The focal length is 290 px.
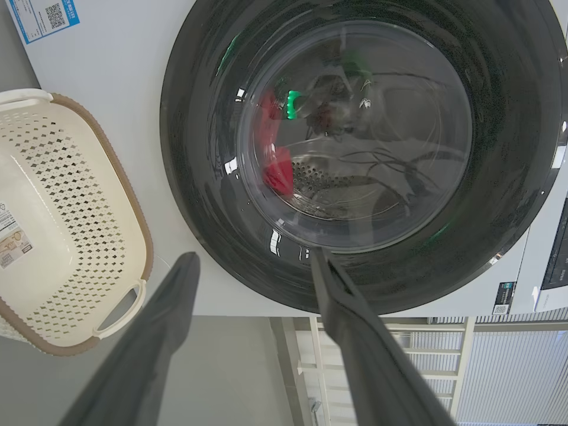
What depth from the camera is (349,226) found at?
434 mm

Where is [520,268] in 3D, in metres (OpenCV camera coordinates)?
(0.330, 0.078, 0.417)

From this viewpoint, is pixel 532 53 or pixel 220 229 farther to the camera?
pixel 220 229

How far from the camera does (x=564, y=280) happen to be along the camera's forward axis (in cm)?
42.2

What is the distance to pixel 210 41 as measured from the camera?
0.976ft

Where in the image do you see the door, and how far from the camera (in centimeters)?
(507, 178), 32.3 centimeters

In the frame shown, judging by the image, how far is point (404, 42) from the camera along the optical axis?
32.2 centimetres

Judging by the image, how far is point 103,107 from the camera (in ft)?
1.254

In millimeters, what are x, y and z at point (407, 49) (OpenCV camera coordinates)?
(138, -184, 326)

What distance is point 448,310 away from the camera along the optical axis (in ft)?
1.507

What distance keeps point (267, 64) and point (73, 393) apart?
22.56 inches

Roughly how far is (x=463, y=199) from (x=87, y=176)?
0.505m

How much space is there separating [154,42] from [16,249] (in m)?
0.330

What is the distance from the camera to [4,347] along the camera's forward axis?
13.23 inches

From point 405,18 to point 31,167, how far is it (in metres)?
0.513

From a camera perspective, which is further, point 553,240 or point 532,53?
point 553,240

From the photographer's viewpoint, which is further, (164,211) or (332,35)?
(164,211)

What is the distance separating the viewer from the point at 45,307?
0.350 m
